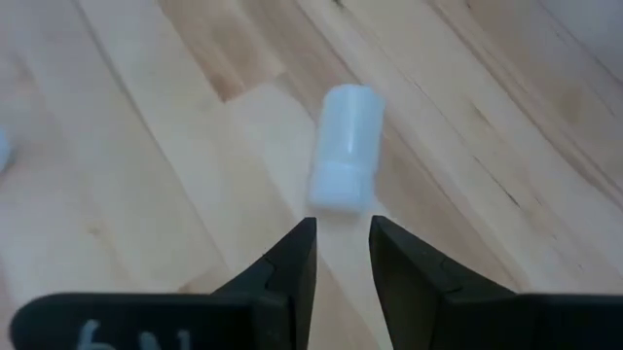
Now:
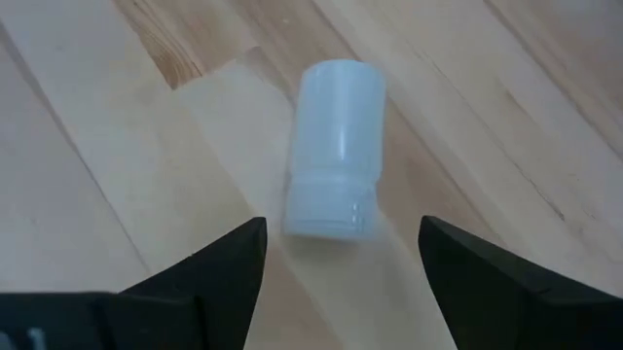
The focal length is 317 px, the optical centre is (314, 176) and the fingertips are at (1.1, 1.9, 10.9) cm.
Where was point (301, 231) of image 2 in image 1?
[320, 204]
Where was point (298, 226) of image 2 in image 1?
[318, 200]
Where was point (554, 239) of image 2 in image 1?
[510, 221]
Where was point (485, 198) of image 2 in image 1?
[456, 189]
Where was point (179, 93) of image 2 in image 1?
[228, 106]
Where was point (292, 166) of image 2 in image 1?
[315, 160]
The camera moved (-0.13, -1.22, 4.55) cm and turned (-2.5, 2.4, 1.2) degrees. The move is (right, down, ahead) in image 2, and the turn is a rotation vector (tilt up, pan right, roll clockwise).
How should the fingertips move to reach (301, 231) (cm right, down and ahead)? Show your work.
In image 1: (320, 204)
Lens distortion: small
With the camera's turn undone = (320, 204) rotated by (2.5, -2.4, -1.2) degrees = (307, 190)
Shift in y = 190 - 231 = -41 px
Pixels from centre = 190 - 176 = 14 px
Depth = (focal length * move down - pixels from centre * move ahead) / shift = (317 * (-1.22) - 14 * 4.55) / (-41) = (-386.74 - 63.7) / (-41) = -450.44 / (-41) = 11.0 cm
Right of the camera = (x - centre x) * depth / focal length = (301 - 314) * 11.0 / 317 = -0.5 cm
Down from the camera = (y - centre y) * depth / focal length = (231 - 176) * 11.0 / 317 = 1.9 cm
Offset = (right, down, depth) - fingertips = (-0.5, 1.9, 11.0) - (1.1, 1.9, 10.9) = (-1.6, 0.0, 0.1) cm
Between the fingers? yes
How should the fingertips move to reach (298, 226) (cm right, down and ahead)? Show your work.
In image 1: (318, 200)
Lens distortion: small
With the camera's turn undone = (318, 200) rotated by (2.5, -2.4, -1.2) degrees = (305, 186)
Shift in y = 186 - 226 = -40 px
Pixels from centre = 186 - 176 = 10 px
Depth = (focal length * move down - pixels from centre * move ahead) / shift = (317 * (-1.22) - 10 * 4.55) / (-40) = (-386.74 - 45.5) / (-40) = -432.24 / (-40) = 10.8 cm
Right of the camera = (x - centre x) * depth / focal length = (298 - 314) * 10.8 / 317 = -0.5 cm
Down from the camera = (y - centre y) * depth / focal length = (226 - 176) * 10.8 / 317 = 1.7 cm
Offset = (right, down, depth) - fingertips = (-0.5, 1.7, 10.8) - (1.1, 1.9, 10.9) = (-1.6, -0.2, -0.1) cm
Between the fingers? yes
